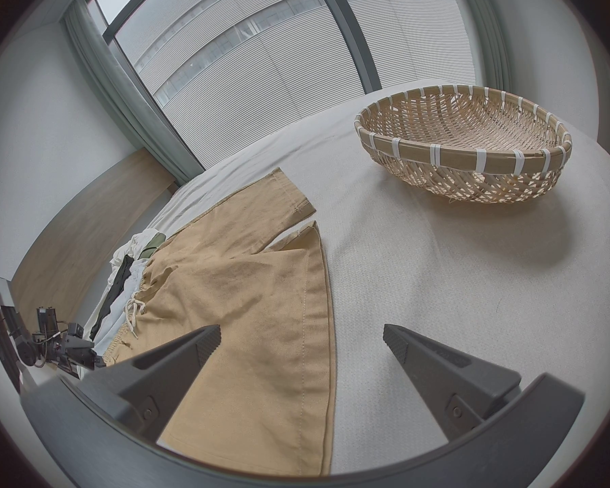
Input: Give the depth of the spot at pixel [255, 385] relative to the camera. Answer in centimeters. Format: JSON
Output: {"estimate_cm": 11.9}
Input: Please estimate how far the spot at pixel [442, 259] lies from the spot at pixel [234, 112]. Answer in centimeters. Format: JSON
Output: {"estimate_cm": 138.3}
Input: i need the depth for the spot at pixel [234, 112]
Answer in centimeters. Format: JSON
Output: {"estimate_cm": 97.1}
